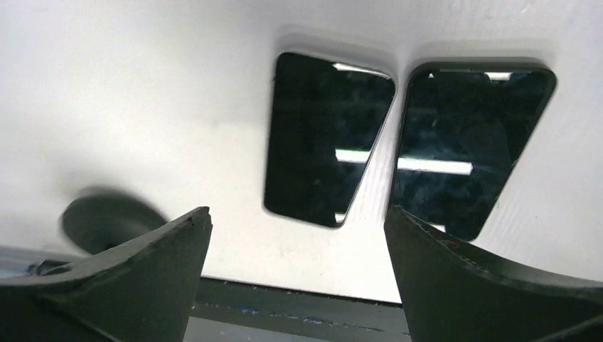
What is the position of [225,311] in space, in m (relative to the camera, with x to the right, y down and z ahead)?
(-0.103, 0.207, 0.448)

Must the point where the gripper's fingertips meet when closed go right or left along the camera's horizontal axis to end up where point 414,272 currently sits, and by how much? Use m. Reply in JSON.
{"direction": "right", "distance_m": 0.044}

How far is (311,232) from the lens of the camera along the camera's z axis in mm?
282

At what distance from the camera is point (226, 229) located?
30.5 cm

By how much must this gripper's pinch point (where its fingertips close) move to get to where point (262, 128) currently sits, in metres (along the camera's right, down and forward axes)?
(-0.022, -0.048, 0.067)

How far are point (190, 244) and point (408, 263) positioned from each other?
0.276ft

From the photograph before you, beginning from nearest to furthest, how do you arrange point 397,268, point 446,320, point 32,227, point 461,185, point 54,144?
point 446,320, point 397,268, point 461,185, point 54,144, point 32,227

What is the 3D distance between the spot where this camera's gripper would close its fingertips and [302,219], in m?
0.12

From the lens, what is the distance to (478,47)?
0.515 ft

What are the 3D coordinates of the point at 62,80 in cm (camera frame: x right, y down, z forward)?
(-17.0, -6.5, 22.2)

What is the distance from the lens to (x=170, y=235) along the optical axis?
0.10 metres

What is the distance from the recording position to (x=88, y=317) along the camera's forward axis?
0.06 m

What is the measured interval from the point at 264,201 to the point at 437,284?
0.607 ft

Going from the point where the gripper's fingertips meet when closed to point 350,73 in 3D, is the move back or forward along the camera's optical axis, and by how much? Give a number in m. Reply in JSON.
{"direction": "forward", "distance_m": 0.025}

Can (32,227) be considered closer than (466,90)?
No

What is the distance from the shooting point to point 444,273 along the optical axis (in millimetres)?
87

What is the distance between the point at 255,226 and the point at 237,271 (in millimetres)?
97

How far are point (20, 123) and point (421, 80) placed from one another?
318 millimetres

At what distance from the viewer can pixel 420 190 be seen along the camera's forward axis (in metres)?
0.22

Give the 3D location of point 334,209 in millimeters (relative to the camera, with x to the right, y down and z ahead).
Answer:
(32, 32, 251)

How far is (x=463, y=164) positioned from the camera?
0.20 m

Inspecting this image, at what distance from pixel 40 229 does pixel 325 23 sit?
429 mm

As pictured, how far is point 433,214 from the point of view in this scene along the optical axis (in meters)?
0.23

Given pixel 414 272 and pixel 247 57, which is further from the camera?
pixel 247 57

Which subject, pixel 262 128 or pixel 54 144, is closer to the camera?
pixel 262 128

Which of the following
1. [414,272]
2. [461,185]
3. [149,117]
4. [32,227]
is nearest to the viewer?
[414,272]

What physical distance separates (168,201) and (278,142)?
14.3 cm
